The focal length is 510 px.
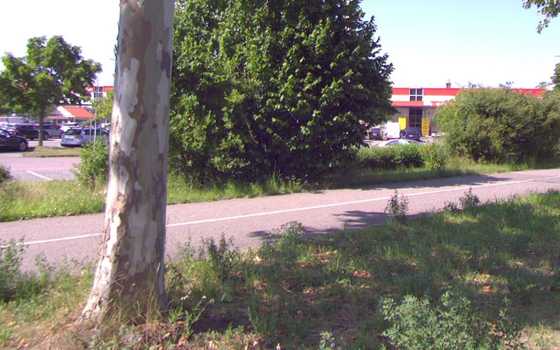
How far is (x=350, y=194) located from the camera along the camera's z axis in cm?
1141

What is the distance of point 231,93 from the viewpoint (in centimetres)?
1078

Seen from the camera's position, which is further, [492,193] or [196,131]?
[492,193]

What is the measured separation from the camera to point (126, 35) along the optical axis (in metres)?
3.14

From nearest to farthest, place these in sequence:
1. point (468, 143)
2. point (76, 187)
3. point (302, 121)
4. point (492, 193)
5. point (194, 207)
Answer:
point (194, 207) < point (76, 187) < point (492, 193) < point (302, 121) < point (468, 143)

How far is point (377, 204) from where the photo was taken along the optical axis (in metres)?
9.90

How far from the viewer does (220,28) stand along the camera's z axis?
13.4 m

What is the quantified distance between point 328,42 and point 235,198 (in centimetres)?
442

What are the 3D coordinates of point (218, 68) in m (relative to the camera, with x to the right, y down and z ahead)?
(-1.47, -2.43, 12.08)

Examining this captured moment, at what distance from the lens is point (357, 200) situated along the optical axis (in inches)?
412

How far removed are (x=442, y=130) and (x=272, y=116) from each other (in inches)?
503

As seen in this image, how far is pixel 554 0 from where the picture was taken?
14.8 meters

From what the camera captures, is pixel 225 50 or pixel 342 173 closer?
pixel 225 50

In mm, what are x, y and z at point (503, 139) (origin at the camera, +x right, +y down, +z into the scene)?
(8384, -1293, 19144)

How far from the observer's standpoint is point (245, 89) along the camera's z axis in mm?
12185

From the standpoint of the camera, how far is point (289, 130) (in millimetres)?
13027

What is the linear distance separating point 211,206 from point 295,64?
4350 millimetres

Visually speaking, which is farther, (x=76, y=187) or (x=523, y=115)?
(x=523, y=115)

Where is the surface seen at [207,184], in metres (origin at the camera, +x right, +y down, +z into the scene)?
(-1.59, 0.20, 11.41)

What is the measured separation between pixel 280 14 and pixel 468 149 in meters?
9.46

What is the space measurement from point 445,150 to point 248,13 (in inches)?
376

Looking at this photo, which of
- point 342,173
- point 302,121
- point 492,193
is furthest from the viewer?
point 342,173

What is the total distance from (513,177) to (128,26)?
49.8ft
